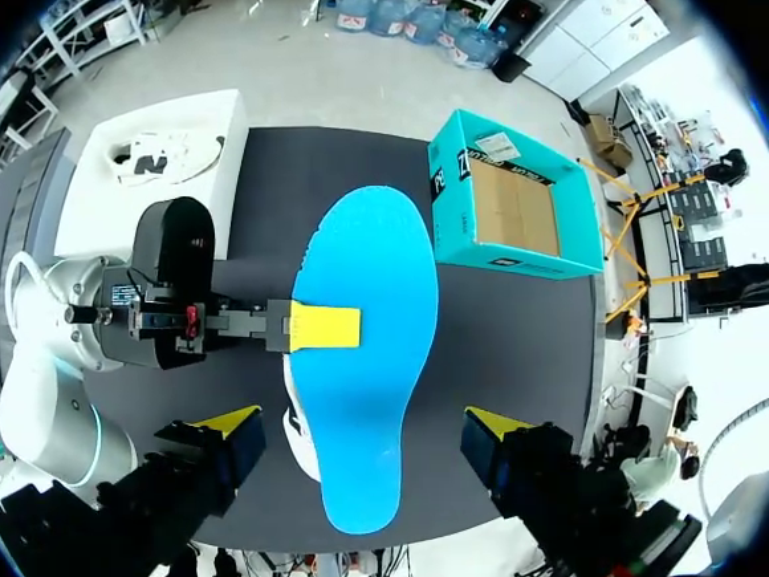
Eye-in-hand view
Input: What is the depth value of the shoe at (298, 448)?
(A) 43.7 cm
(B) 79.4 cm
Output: (A)
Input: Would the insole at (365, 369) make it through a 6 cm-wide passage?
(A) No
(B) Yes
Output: (A)
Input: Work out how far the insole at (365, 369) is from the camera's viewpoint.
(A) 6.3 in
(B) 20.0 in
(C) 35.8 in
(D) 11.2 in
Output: (A)
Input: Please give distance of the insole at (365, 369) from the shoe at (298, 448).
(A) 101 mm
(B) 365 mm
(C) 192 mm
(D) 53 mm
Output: (B)
